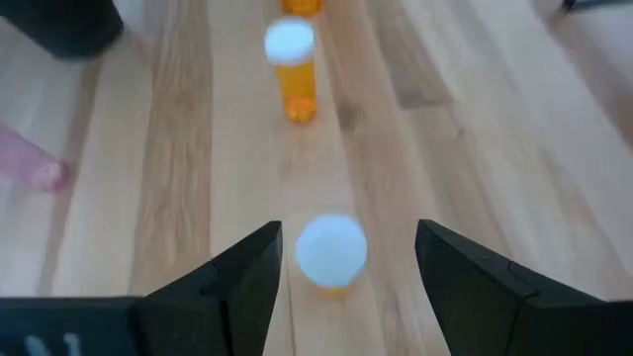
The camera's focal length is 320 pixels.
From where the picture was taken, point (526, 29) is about 25 cm away.
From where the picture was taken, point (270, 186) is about 20 cm away.
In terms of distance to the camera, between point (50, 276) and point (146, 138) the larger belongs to point (146, 138).
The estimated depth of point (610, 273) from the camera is 17 cm.
